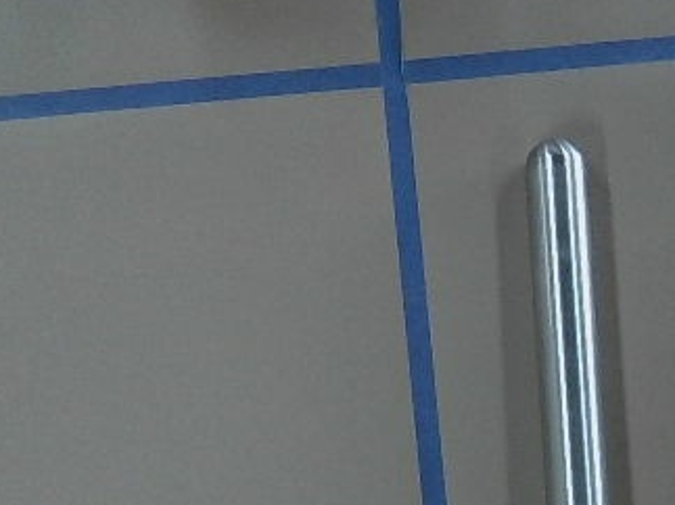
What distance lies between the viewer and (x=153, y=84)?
0.411 metres

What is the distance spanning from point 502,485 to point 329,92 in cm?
17.6

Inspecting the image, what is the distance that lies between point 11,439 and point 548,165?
0.244 meters

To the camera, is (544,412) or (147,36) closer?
(544,412)

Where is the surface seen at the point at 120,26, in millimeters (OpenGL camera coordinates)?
(-88, 92, -414)

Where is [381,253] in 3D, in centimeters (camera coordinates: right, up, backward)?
(1.8, 0.0, -40.0)

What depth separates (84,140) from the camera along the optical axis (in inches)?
16.22

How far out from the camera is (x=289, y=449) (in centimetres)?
39.7

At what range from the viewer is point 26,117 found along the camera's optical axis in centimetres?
41.4

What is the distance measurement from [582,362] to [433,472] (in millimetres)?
76

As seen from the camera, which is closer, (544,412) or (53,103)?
(544,412)

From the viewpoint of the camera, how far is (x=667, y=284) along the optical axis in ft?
1.282

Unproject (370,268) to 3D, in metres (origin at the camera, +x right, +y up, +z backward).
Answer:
(0.014, -0.007, -0.400)

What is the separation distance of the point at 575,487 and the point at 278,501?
0.121 metres

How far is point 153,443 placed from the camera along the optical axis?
0.401 m

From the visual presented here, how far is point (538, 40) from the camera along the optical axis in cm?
40.1

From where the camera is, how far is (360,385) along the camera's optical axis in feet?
1.302

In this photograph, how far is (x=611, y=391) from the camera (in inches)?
15.33

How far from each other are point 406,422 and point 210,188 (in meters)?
0.125

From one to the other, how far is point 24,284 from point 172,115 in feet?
0.301
